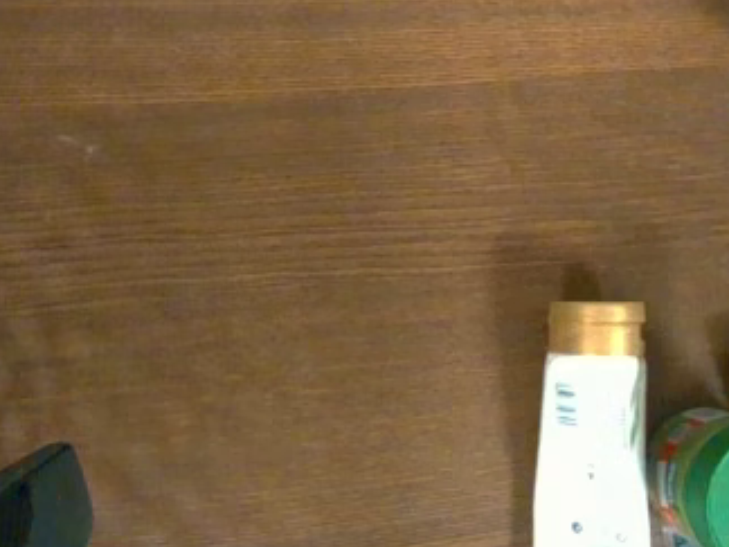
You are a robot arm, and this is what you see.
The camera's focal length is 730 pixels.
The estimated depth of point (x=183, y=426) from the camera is 39.7 cm.
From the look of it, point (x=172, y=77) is 40.9 cm from the camera.
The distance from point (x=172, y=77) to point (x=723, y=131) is 31.1 cm.
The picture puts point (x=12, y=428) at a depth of 40.1 cm.
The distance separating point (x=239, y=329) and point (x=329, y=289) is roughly 5.1 cm.
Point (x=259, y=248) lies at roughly 40.1 cm from the camera.
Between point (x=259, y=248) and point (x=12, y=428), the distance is 15.3 cm.
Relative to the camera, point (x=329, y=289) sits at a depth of 39.7 cm.
